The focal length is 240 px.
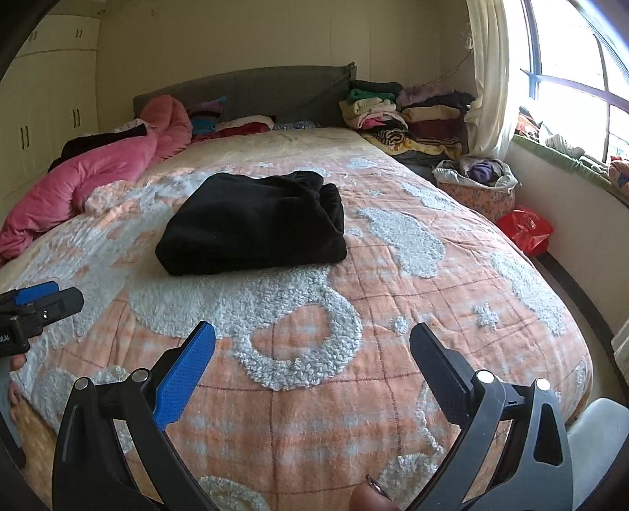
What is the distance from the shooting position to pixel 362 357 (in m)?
0.160

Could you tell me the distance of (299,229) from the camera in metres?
0.221

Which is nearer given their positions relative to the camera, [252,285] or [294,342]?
[294,342]

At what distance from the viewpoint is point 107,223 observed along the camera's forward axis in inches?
14.40

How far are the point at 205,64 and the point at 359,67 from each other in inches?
58.97

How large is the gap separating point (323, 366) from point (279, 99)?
2134 mm

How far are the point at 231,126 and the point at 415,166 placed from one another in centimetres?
140.9

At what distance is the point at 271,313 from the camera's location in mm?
198

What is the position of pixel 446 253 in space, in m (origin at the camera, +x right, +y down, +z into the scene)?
(0.166, -0.005, 0.268)

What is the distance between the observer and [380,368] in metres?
0.153

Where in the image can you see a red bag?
(525, 230)

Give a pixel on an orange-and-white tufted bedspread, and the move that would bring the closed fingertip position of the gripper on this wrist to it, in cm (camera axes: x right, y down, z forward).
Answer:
[393, 275], offset (8.0, -1.9, 10.4)

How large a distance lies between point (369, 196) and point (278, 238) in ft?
0.870

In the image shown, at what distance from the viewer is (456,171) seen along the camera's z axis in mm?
1227

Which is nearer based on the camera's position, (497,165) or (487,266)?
(487,266)

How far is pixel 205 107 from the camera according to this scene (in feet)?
5.073

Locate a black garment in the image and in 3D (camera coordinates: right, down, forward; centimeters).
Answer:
(252, 232), at (-5.7, -2.4, 22.1)

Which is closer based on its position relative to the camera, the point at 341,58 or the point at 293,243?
the point at 293,243

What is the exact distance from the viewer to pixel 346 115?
5.472 feet

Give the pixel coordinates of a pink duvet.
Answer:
[98, 173]

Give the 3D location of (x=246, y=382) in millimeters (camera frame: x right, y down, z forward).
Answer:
(-46, 86, 147)
